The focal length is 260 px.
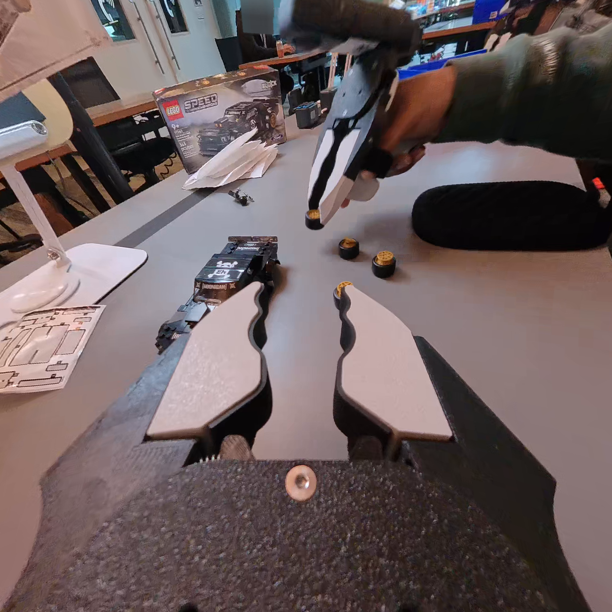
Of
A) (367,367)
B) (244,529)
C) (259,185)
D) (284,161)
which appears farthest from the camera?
(284,161)

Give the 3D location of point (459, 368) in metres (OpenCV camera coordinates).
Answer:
(0.114, 0.047, 0.191)

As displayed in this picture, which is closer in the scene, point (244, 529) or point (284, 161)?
point (244, 529)

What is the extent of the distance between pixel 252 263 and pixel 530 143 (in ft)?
1.05

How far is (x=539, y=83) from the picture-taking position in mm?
231

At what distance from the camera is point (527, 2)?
677mm

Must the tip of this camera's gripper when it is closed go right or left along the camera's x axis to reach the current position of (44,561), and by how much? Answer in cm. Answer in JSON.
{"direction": "left", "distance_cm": 4.2}

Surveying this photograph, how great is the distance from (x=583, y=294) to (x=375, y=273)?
173 millimetres

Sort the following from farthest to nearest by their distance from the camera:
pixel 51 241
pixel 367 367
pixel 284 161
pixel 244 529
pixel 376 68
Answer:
pixel 284 161 → pixel 51 241 → pixel 376 68 → pixel 367 367 → pixel 244 529

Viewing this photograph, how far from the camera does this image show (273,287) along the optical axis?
11.15 inches

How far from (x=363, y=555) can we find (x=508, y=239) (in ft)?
1.04

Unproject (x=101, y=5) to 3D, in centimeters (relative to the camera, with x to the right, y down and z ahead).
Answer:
(-272.1, -400.3, 342.2)

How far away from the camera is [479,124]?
0.853 ft

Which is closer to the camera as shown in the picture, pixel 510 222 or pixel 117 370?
pixel 117 370

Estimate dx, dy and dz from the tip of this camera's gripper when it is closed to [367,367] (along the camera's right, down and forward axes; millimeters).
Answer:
(20, 29, -64)

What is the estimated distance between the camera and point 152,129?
167.5 centimetres

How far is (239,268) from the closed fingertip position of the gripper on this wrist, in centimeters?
12.7

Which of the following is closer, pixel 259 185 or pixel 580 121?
pixel 580 121

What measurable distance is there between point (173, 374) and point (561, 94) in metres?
0.38

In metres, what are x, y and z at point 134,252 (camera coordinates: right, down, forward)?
(-0.254, -0.079, 0.379)

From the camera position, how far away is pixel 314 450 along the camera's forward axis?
16.8cm

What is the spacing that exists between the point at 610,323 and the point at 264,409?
275 millimetres

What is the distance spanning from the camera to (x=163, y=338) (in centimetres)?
22.0

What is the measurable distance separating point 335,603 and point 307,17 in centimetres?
29.9

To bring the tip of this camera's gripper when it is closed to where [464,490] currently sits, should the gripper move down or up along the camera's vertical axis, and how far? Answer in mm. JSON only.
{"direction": "down", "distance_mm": 47}

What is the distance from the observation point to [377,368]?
0.08 m

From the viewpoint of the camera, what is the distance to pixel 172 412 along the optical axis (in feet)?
0.21
